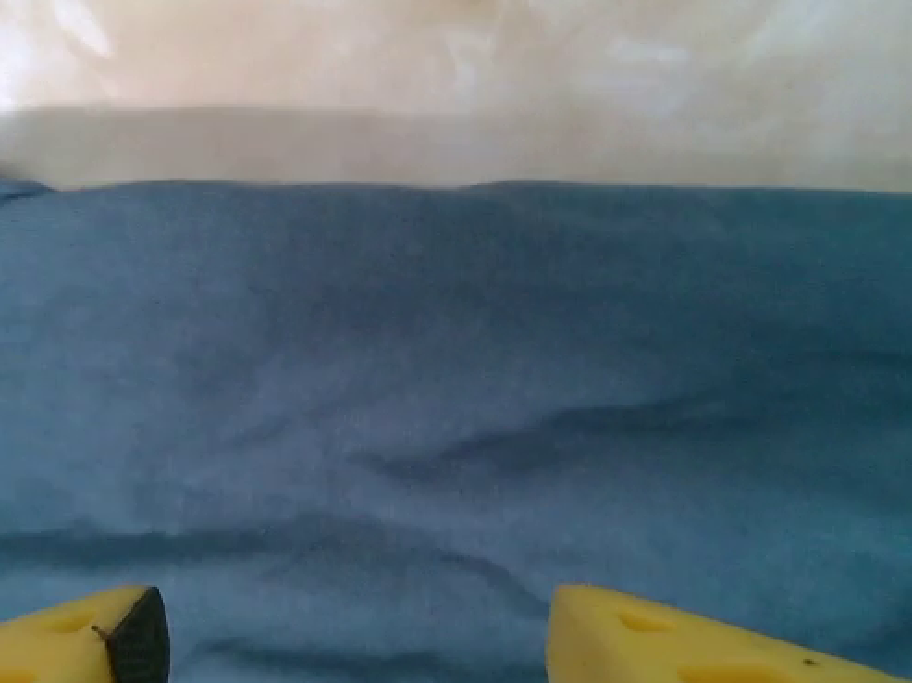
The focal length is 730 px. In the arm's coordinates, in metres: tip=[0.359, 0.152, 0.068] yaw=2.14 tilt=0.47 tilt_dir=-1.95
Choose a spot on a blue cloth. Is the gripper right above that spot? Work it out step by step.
Blue cloth: pixel (354, 419)
Going straight down, the gripper lands at: (434, 501)
Offset right in the picture: about -0.016 m
Offset up in the picture: about 0.016 m
Picture right, in the arm's axes = (cos(yaw), sin(yaw)) = (cos(2.14), sin(2.14)) = (-0.539, 0.842)
Picture up, in the arm's axes = (-sin(yaw), cos(yaw)) = (-0.842, -0.539)
Move = offset right * picture right + offset up * picture up = -0.016 * (-0.539, 0.842) + 0.016 * (-0.842, -0.539) = (-0.005, -0.022) m
Goal = tip + move = (0.359, 0.152) + (-0.005, -0.022) = (0.354, 0.130) m
Length of the move = sqrt((-0.005)^2 + (-0.022)^2) = 0.023 m
Lined up (within 0.02 m)? 0.023 >= 0.02, so no
